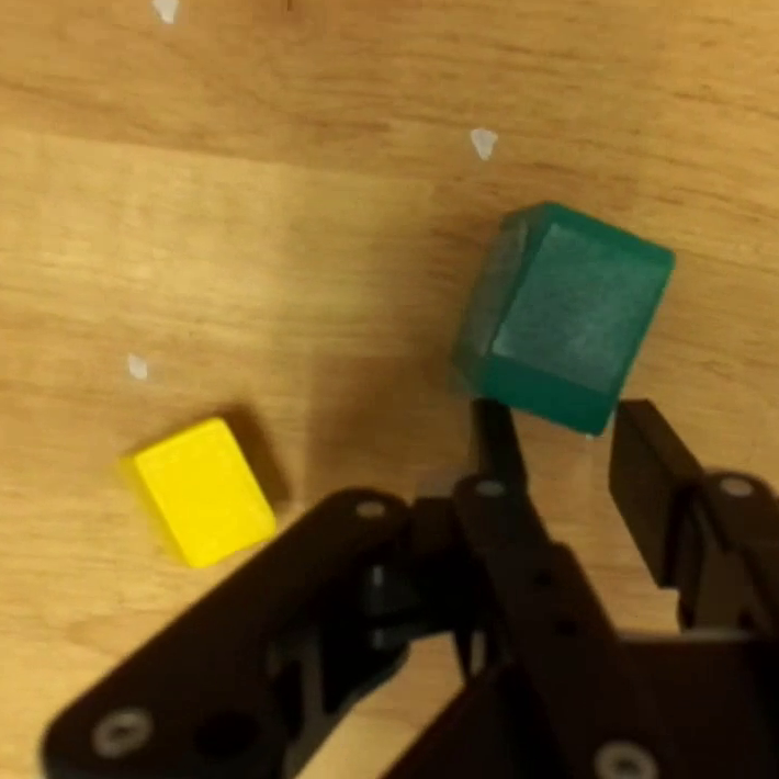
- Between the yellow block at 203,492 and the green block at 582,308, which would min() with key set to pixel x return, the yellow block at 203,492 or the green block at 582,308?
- the yellow block
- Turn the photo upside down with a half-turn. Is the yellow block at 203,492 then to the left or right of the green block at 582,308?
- right
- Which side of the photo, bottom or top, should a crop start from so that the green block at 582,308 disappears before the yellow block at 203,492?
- top
